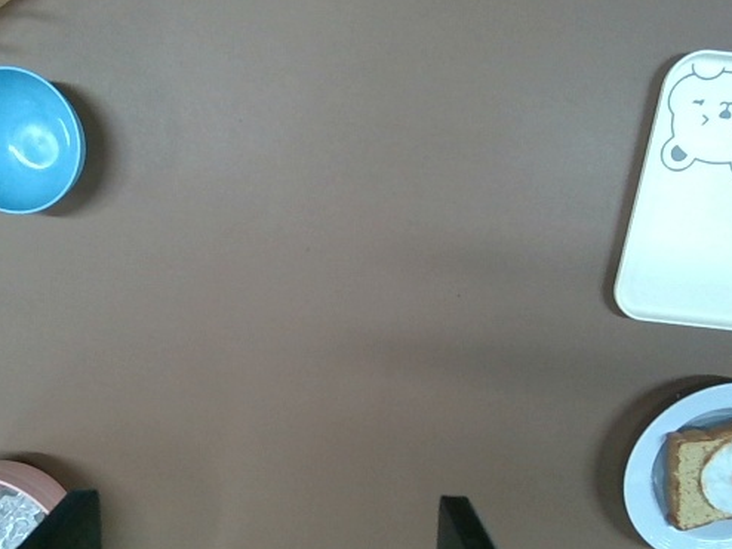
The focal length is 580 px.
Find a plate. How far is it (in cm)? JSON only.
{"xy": [698, 255], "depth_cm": 59.1}
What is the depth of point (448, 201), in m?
0.592
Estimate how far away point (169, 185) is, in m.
0.598
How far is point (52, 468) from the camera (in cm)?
67.8
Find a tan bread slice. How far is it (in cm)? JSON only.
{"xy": [692, 447], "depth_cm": 58.9}
